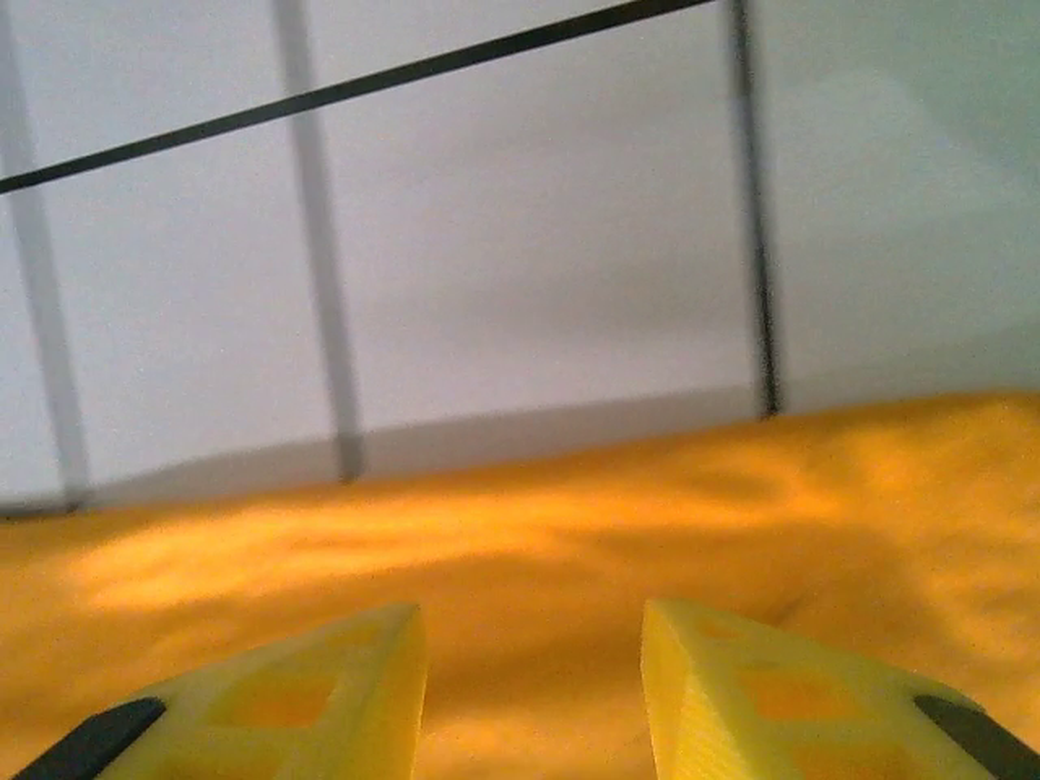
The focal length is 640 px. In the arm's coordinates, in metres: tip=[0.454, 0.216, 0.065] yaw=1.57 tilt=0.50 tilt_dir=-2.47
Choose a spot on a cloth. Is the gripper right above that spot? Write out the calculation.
Cloth: at (871, 532)
Going straight down, the gripper lands at: (605, 536)
Gap right in the image: about 0.052 m
Gap up in the image: about 0.005 m
Image right, in the arm's axes = (cos(yaw), sin(yaw)) = (cos(1.57), sin(1.57)) = (0.001, 1.000)
Image up, in the arm's axes = (-sin(yaw), cos(yaw)) = (-1.000, 0.001)
Move = gap right * image right + gap up * image up = 0.052 * (0.001, 1.000) + 0.005 * (-1.000, 0.001) = (-0.005, 0.052) m
Target = tip + move = (0.454, 0.216) + (-0.005, 0.052) = (0.449, 0.268) m
Distance to move = sqrt((-0.005)^2 + 0.052^2) = 0.052 m
Lined up (within 0.02 m)? 0.052 >= 0.02, so no
